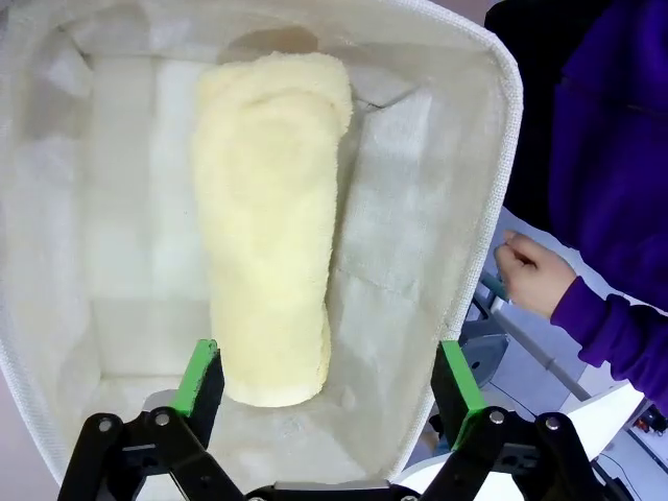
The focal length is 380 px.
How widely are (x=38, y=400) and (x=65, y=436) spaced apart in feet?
0.134

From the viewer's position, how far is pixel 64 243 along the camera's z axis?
187 millimetres

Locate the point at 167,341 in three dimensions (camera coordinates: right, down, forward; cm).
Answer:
(-13.0, 6.5, 26.9)

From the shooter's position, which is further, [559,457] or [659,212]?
[659,212]

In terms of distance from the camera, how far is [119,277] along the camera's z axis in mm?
234

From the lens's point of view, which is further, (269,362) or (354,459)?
(354,459)

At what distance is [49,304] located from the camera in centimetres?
16.5

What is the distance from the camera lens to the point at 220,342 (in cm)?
23.3

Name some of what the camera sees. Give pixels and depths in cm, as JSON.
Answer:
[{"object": "basket", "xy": [418, 209], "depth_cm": 21.6}, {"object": "yellow towel", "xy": [272, 209], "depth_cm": 18.4}]

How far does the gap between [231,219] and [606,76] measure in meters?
0.408

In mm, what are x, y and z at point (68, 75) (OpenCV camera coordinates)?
(-137, -94, 142)

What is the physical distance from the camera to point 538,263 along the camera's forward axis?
1.318 ft

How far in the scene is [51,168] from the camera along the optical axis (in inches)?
6.15

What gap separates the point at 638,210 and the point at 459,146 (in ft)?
0.870

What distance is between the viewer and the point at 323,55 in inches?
6.36

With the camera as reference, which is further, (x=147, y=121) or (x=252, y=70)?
(x=147, y=121)

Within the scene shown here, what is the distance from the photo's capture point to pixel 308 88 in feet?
0.528

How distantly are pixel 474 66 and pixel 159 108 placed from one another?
17.8 centimetres
